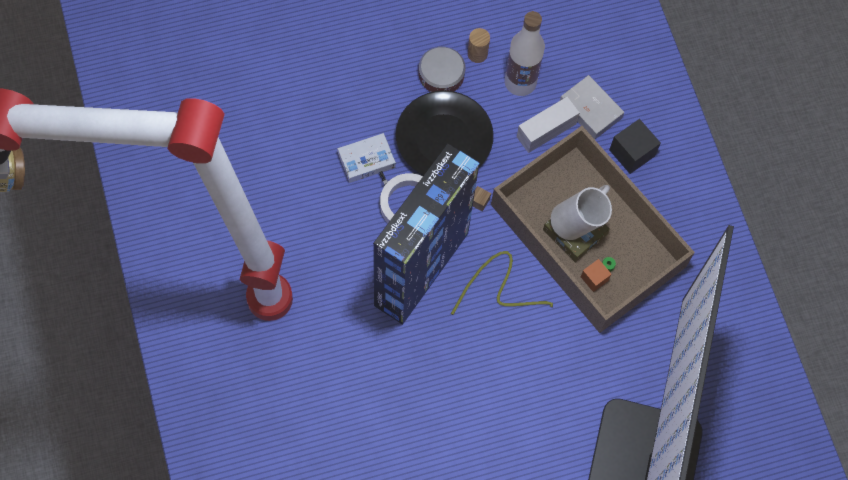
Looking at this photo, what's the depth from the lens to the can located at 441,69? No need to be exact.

Looks like 9 feet.

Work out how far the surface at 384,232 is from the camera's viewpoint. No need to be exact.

Looks like 7 feet.

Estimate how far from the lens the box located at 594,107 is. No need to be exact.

The depth is 9 feet.

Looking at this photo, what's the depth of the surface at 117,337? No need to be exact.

Approximately 11 feet.

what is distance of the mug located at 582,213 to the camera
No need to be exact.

That's 8 feet.

